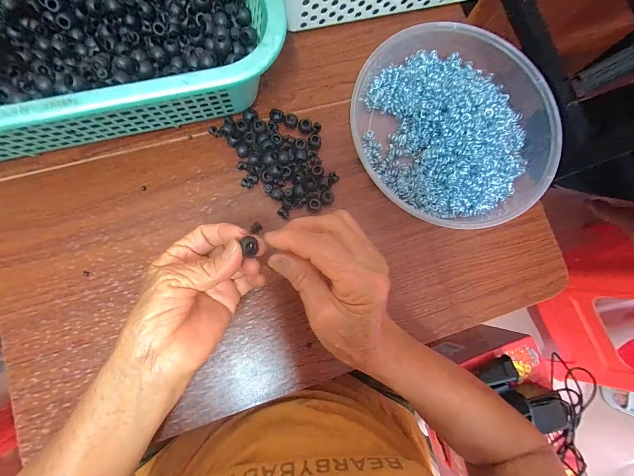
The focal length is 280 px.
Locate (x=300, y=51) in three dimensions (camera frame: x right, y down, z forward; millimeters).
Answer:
(-20, -222, 339)

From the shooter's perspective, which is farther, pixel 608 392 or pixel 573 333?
pixel 608 392

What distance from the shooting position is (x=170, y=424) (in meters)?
0.264

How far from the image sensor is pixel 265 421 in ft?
0.928

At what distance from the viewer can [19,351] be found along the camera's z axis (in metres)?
0.264

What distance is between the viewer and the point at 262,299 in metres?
0.296

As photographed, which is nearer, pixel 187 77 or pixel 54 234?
pixel 187 77

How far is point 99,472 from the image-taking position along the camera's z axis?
0.626 feet

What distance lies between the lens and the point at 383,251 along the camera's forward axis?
312 mm

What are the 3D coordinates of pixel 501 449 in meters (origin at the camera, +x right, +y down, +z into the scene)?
(0.157, 0.180, 0.243)

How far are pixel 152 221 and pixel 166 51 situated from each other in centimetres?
16.2

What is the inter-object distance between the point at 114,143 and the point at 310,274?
10.17 inches

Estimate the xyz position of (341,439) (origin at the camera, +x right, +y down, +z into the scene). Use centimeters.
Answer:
(2.3, 19.0, 26.9)

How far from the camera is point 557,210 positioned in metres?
0.932

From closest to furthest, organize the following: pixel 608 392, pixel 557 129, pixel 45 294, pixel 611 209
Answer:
pixel 45 294
pixel 557 129
pixel 611 209
pixel 608 392

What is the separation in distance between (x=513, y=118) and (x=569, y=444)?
0.504 metres

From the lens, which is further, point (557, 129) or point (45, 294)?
point (557, 129)

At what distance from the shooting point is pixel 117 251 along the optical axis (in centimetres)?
28.6

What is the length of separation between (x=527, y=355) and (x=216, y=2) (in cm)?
66.1

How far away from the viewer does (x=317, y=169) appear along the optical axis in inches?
12.11

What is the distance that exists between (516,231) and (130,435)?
40.7cm

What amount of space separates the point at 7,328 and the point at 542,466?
1.669 ft

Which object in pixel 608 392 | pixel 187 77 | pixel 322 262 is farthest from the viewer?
pixel 608 392
